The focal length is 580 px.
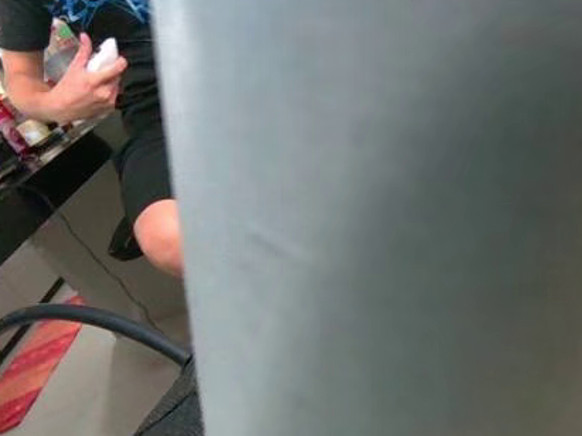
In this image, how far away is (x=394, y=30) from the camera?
43 mm

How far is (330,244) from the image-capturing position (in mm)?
48

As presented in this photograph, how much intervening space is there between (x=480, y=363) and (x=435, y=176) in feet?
0.06

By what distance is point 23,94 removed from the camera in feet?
3.48

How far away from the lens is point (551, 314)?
0.05 metres

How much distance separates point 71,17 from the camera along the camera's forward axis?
1039 millimetres

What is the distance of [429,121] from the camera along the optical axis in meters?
0.04

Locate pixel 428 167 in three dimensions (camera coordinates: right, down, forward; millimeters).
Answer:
(11, -4, 44)

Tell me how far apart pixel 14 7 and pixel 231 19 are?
114.6 centimetres

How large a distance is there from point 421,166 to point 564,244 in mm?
13

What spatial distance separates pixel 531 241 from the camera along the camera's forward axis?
45 mm

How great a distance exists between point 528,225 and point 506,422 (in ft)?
0.06

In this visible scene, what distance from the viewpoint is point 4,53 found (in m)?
1.06

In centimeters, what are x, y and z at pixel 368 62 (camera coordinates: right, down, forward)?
(0.6, -1.2, 4.4)

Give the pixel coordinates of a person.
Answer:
(77, 91)
